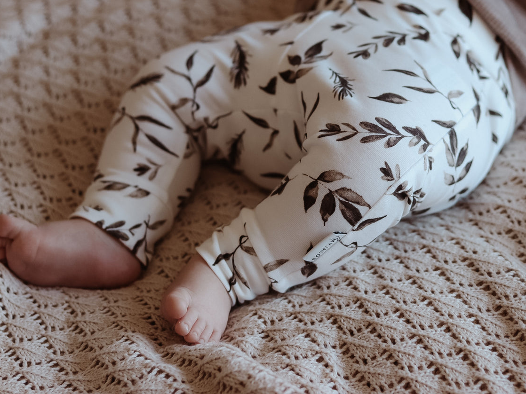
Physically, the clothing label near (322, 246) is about 1.3 inches in length.
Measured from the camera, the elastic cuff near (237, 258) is 21.7 inches away.
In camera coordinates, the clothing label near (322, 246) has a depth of 21.3 inches.
